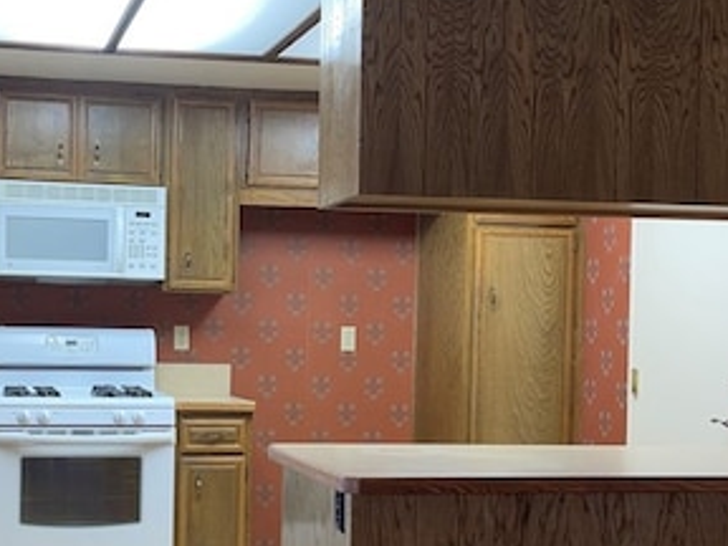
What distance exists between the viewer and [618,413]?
15.2 ft

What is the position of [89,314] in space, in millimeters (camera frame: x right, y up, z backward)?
(-1228, -184, -4709)

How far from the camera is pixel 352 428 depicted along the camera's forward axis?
508cm

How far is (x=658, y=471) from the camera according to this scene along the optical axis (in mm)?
2581

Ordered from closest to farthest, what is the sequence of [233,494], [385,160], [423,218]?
[385,160] < [233,494] < [423,218]

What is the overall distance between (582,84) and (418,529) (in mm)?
1029

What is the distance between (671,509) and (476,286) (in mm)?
2394

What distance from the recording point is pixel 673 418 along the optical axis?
13.7 ft

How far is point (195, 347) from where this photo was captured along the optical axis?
16.0ft

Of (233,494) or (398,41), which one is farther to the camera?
(233,494)

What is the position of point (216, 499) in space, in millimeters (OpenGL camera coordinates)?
(-611, -941, -4382)

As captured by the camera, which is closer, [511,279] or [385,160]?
[385,160]

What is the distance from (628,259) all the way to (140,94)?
2125mm

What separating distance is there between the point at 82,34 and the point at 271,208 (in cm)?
151

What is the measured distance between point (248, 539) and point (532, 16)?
116 inches

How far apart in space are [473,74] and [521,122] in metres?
0.15

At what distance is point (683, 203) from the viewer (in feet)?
8.41

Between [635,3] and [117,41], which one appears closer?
[635,3]

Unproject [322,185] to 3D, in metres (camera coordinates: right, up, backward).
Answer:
(-0.10, 0.20, -2.52)

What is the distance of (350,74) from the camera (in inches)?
92.1

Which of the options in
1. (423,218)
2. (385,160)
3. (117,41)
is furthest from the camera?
(423,218)

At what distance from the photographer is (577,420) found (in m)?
4.96

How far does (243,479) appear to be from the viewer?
4430 mm
